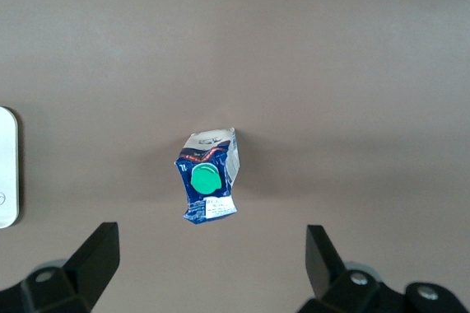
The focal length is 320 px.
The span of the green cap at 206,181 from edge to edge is 3.3 cm.
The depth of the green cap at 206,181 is 35.2 cm.
